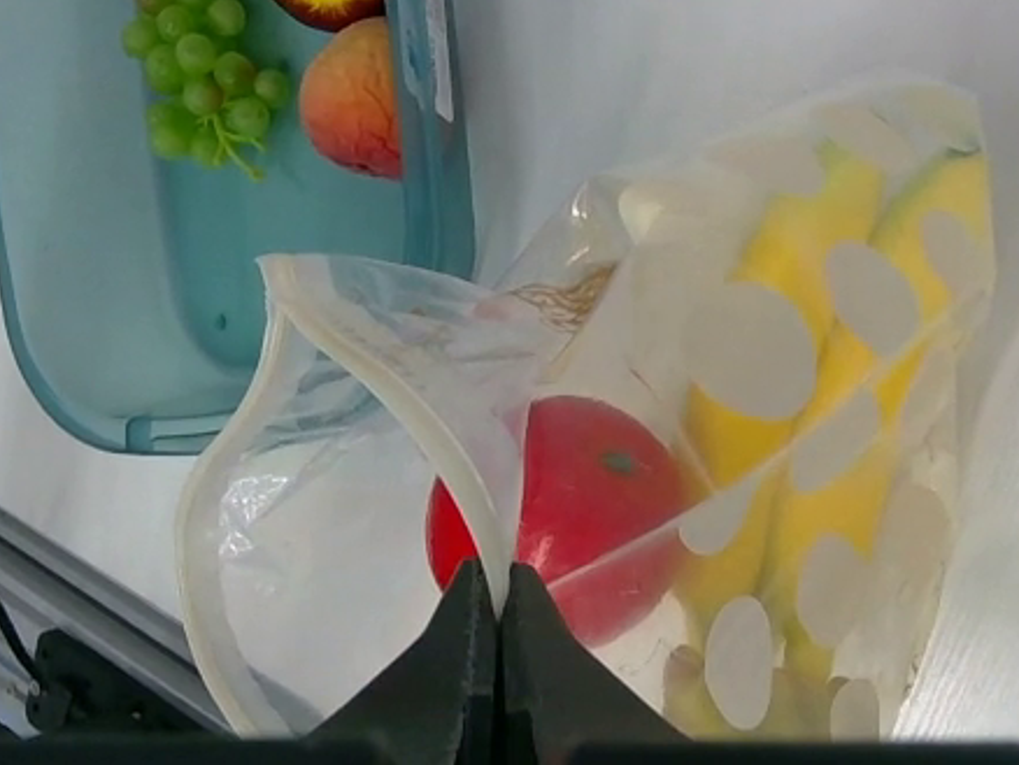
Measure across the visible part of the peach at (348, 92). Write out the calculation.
Physical size ≈ 5.6 cm
Opposite edges: (344, 28), (353, 169)
Apparent size = sqrt((353 - 344)^2 + (169 - 28)^2) = 141 px
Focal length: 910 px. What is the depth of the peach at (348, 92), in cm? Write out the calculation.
Distance = focal length * physical size / apparent size = 910 * 5.6 / 141 = 36.1 cm
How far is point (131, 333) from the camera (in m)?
0.484
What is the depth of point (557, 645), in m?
0.104
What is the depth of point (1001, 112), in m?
0.315
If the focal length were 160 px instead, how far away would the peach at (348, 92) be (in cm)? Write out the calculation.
Distance = focal length * physical size / apparent size = 160 * 5.6 / 141 = 6.4 cm
